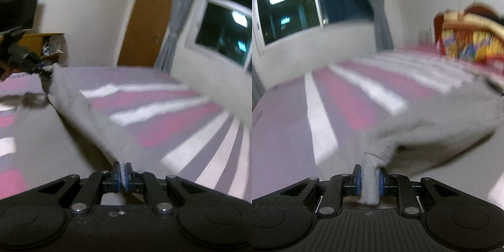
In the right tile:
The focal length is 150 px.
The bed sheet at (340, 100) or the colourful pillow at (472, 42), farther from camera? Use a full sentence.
Comparing the colourful pillow at (472, 42) and the bed sheet at (340, 100), the more distant object is the colourful pillow.
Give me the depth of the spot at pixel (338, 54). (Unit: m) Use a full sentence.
The camera sees the spot at pixel (338, 54) at a depth of 1.664 m.
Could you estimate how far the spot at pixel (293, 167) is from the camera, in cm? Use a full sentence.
The camera sees the spot at pixel (293, 167) at a depth of 19.4 cm.
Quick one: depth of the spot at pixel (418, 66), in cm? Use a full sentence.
The z-distance from the camera to the spot at pixel (418, 66) is 59.9 cm.
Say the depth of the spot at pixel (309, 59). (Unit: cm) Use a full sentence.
The spot at pixel (309, 59) appears at a camera distance of 150.1 cm.
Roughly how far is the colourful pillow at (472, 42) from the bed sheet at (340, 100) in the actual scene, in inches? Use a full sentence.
The colourful pillow at (472, 42) and the bed sheet at (340, 100) are 37.2 in apart.
